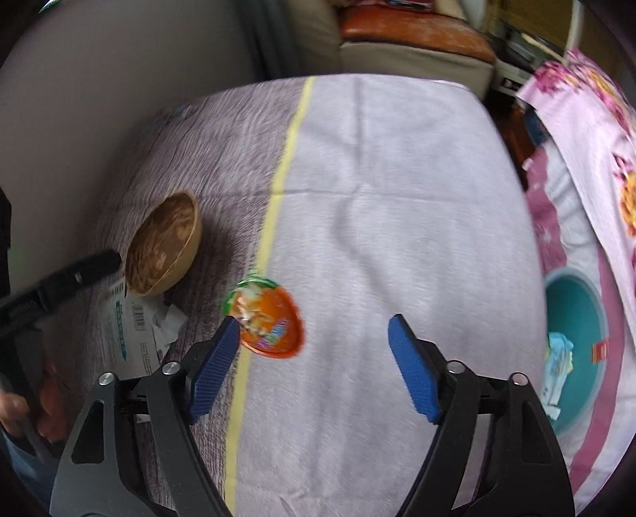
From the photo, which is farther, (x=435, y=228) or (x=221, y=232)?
(x=221, y=232)

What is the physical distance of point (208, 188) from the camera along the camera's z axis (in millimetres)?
235

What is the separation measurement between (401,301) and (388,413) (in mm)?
82

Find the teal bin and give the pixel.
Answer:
[574, 342]

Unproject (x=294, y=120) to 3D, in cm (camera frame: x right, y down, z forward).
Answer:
(-2.3, -15.9, 25.4)

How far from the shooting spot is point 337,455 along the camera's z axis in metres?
0.132

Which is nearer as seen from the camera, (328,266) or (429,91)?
(328,266)

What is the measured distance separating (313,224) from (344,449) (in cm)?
17.7

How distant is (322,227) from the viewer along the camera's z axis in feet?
0.646

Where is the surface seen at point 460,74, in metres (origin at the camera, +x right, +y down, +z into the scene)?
(0.588, -0.730, 0.639)

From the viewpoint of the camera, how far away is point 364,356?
0.157 metres

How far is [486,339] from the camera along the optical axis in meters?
0.145

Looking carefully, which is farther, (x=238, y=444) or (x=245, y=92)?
(x=245, y=92)

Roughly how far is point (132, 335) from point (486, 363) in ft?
0.964

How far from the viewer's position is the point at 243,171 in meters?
0.235

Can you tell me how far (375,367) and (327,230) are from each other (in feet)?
0.364

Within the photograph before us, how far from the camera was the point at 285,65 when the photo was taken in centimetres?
76.2

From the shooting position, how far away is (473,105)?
236mm
